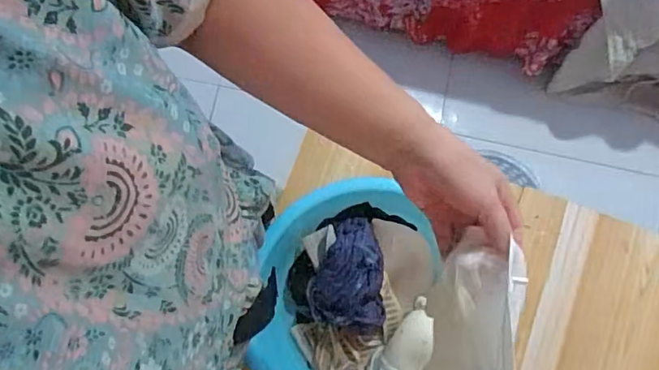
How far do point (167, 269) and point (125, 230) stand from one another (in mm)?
51

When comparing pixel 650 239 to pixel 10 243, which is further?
pixel 650 239

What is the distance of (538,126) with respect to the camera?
141.1 centimetres

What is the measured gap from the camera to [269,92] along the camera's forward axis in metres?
0.407

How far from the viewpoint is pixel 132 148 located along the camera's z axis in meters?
0.279

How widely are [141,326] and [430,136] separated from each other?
23.5 cm

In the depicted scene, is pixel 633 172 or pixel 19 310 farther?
pixel 633 172

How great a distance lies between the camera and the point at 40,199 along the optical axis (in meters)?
0.244

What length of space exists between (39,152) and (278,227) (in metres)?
0.480

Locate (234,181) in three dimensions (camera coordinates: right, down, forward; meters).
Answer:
(-0.076, -0.003, 0.434)

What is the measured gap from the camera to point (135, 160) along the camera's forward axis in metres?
0.279

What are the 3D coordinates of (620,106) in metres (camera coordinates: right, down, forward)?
(0.755, -0.203, 1.394)

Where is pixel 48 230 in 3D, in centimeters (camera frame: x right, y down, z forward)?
(-12.9, 2.1, 24.6)

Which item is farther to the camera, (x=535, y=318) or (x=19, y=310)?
(x=535, y=318)

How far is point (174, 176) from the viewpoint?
0.306 metres

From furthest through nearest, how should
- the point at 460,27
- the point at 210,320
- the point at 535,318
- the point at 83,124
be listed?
the point at 460,27 → the point at 535,318 → the point at 210,320 → the point at 83,124

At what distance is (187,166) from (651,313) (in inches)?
30.87

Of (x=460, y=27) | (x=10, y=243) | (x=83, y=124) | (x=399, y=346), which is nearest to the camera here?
(x=10, y=243)

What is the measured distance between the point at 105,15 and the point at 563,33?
3.794 ft

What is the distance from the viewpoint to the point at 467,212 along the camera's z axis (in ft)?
1.352

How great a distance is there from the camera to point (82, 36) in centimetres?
26.6

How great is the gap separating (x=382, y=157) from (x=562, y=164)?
1158 mm

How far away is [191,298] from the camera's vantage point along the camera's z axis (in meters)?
0.351
